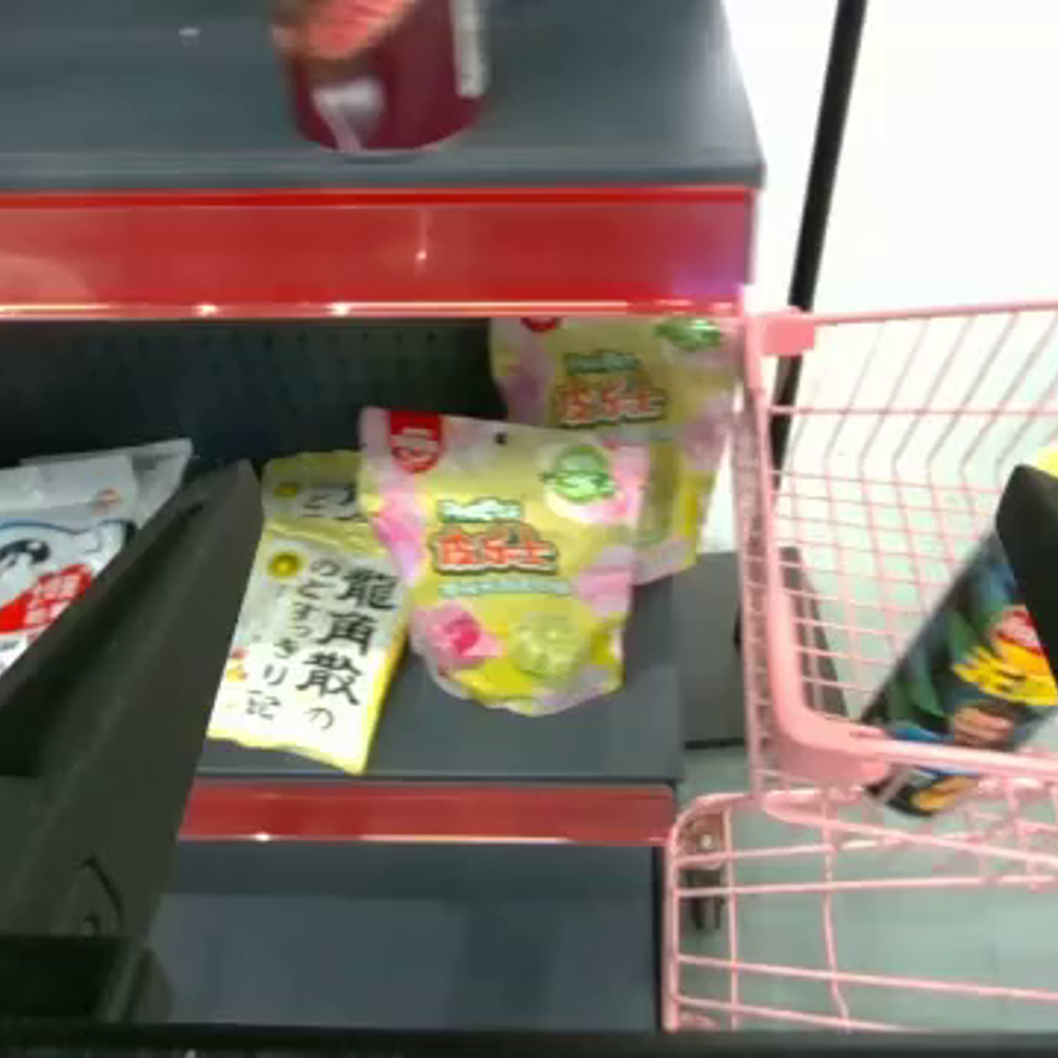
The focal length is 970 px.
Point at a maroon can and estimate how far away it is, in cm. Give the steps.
Position in the image: (389, 63)
Opposite edges: (292, 76), (486, 76)
Span in pixels = 486 − 292 = 194 px
Physical span ≈ 6.0 cm
Depth = focal length × physical span / span in pixels = 970 × 6.0 / 194 = 30.0 cm
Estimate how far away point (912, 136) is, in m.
2.23
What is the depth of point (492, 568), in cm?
58.4
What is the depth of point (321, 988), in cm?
91.8
